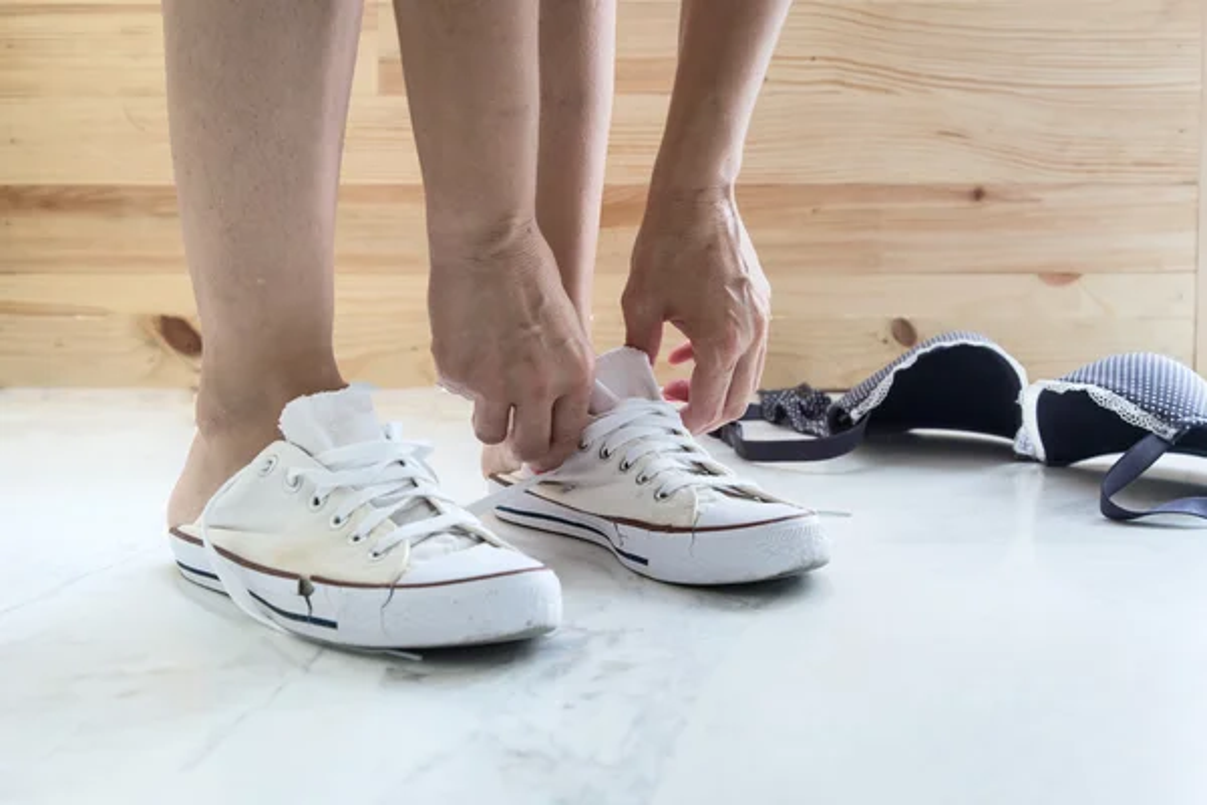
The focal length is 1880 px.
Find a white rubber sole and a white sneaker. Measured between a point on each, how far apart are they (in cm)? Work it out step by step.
White rubber sole: at (387, 602), depth ≈ 111.1 cm
White sneaker: at (361, 542), depth ≈ 114.1 cm
Difference across the image ≈ 3.9 cm
Depth difference = 114.1 − 111.1 = 3.0 cm
Straight-line distance = √(difference across the image² + depth difference²) = √(3.9² + 3.0²) = 4.9 cm
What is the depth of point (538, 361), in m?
1.24
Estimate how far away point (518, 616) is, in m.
1.11
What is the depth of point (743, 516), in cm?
124.2
